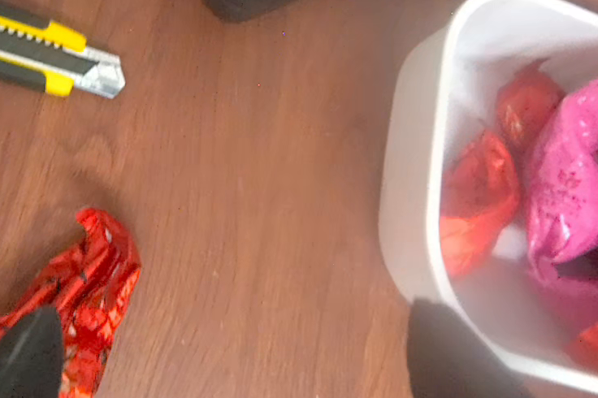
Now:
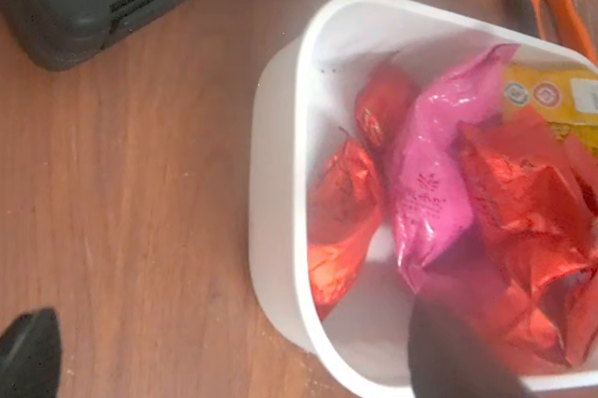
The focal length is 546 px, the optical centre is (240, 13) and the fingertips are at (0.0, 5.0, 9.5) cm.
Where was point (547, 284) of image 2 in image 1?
out of view
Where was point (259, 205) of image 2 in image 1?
[393, 174]
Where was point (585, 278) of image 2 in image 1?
out of view
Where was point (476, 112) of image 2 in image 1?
out of view
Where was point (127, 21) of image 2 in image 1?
out of view
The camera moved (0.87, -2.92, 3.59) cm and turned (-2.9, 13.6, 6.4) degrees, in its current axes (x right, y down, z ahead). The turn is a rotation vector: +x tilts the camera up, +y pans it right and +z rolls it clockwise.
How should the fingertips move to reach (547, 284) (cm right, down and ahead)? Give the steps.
Match in image 1: out of view, so can't triangulate
Depth ≈ 25.5 cm
Right of the camera ≈ 14.4 cm
Down from the camera ≈ 11.9 cm
From the fingertips = (right, down, depth) - fingertips = (14.4, 11.9, 25.5) - (0.0, 5.0, 9.5) = (14.4, 6.9, 16.0) cm
Between the fingers? no
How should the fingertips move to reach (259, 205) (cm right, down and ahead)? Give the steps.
Match in image 1: (393, 174)
Lens distortion: small
Without the rotation = (393, 174) rotated by (2.9, -13.6, -6.4) degrees = (273, 129)
Disparity in y = 129 - 205 = -76 px
Pixels from centre = 129 - 13 = 116 px
Depth = (focal length * move down - pixels from centre * move ahead) / disparity = (546 * (-2.92) - 116 * 3.59) / (-76) = (-1594.32 - 416.44) / (-76) = -2010.76 / (-76) = 26.5 cm
Right of the camera ≈ 0.9 cm
Down from the camera ≈ 8.7 cm
From the fingertips = (right, down, depth) - fingertips = (0.9, 8.7, 26.5) - (0.0, 5.0, 9.5) = (0.9, 3.7, 17.0) cm
Between the fingers? no
